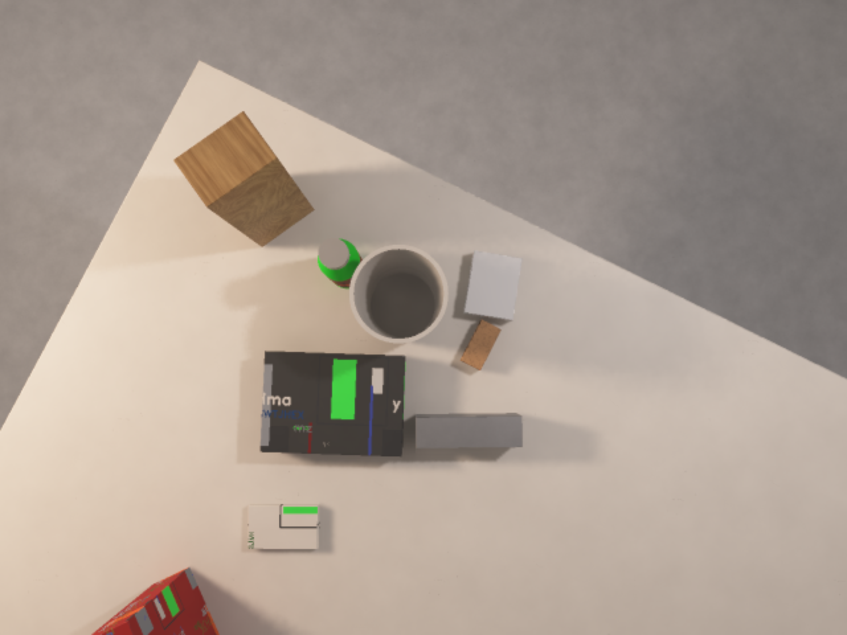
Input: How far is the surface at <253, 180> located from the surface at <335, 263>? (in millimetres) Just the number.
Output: 115
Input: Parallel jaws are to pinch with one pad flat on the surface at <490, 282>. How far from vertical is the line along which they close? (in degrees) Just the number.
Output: 0
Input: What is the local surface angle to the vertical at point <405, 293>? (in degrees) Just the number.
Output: 90
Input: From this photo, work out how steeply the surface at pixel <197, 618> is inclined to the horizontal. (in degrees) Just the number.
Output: 90
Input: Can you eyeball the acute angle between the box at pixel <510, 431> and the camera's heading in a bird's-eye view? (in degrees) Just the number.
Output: 89
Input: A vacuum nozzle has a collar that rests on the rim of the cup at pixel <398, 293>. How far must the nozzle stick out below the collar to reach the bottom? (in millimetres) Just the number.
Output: 135
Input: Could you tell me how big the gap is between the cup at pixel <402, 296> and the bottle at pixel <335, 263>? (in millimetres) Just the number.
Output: 9
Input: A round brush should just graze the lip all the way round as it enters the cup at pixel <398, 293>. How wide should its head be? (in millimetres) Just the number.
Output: 88
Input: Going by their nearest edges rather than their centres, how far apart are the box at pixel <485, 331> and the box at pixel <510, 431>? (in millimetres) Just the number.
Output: 50
